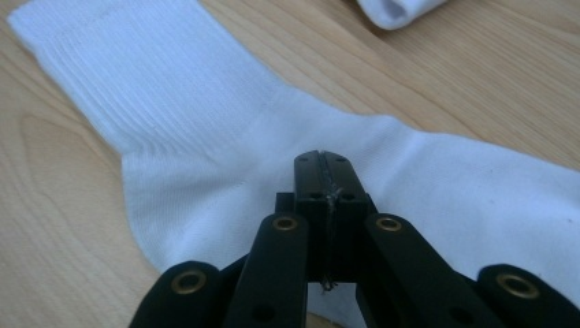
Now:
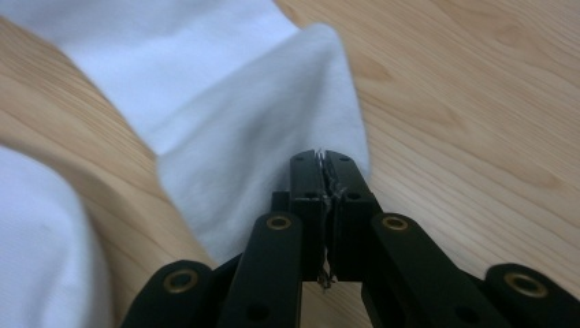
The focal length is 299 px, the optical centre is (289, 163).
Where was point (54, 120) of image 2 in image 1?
[325, 26]
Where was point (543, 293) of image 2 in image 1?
on the gripper
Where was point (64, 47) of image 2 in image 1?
out of view
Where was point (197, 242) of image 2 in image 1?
[445, 125]
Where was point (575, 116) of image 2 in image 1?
out of view
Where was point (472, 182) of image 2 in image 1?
out of view
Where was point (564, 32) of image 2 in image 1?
out of view
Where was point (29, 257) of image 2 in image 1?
[321, 114]
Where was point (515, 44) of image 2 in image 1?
out of view
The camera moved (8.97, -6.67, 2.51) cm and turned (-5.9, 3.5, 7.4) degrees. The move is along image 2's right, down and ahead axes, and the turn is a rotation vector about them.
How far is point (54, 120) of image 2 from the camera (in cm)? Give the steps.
In image 1: (325, 26)
Lens distortion: small
Without the rotation = (325, 26) rotated by (5.9, -3.5, -7.4) degrees = (287, -15)
Shift in x = 287 − 54 = 233 px
Pixels from centre = 287 − 289 = -2 px
Depth = (focal length × move right − pixels from centre × move ahead) / shift = (299 × 8.97 − (-2) × 2.51) / 233 = (2682.03 − (-5.02)) / 233 = 2687.05 / 233 = 11.5 cm
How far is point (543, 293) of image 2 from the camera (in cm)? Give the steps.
In image 1: it moves with the camera, so can't triangulate
Depth ≈ 5.4 cm
